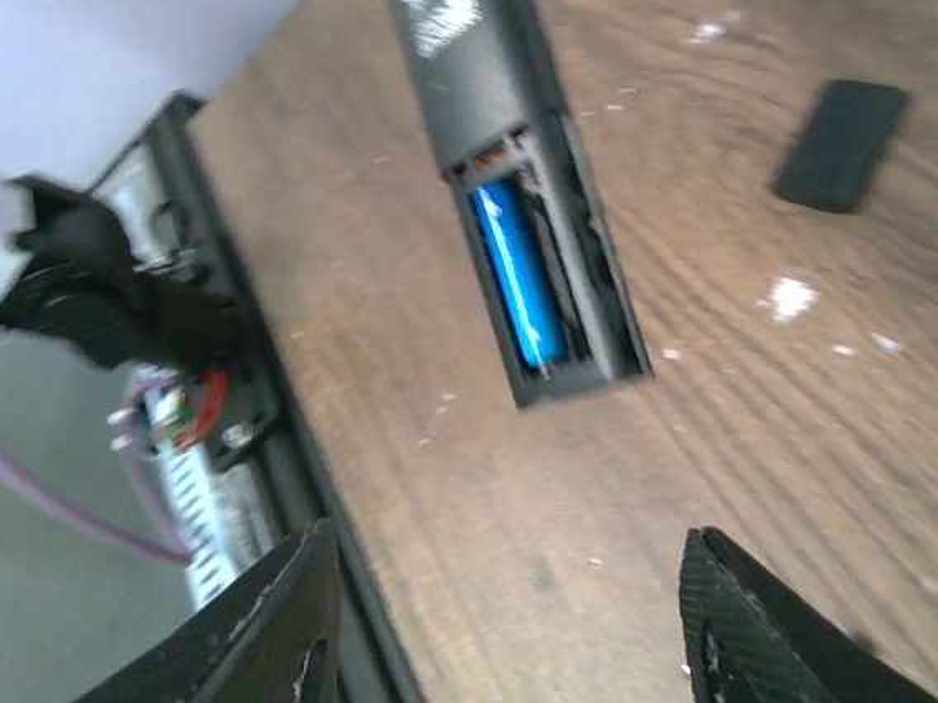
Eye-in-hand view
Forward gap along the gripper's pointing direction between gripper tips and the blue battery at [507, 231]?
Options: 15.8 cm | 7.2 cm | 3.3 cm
7.2 cm
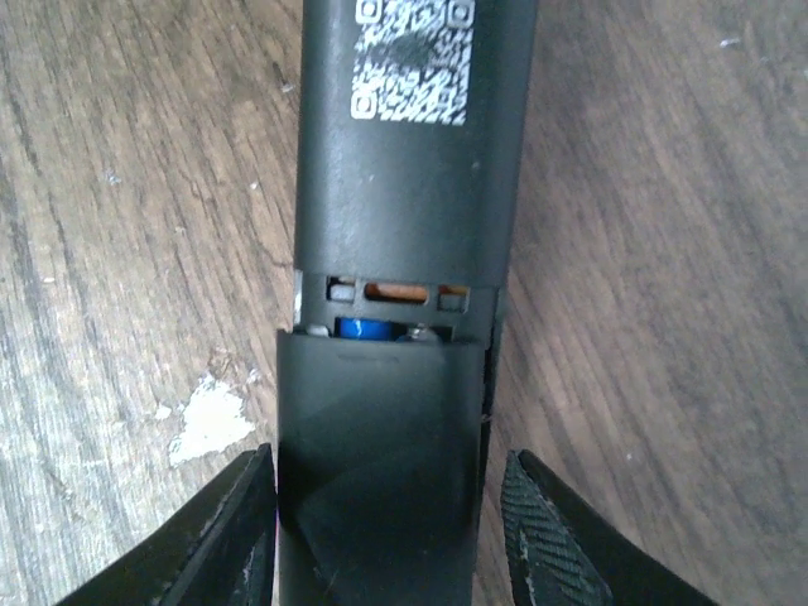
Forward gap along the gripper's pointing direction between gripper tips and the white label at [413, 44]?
1.9 cm
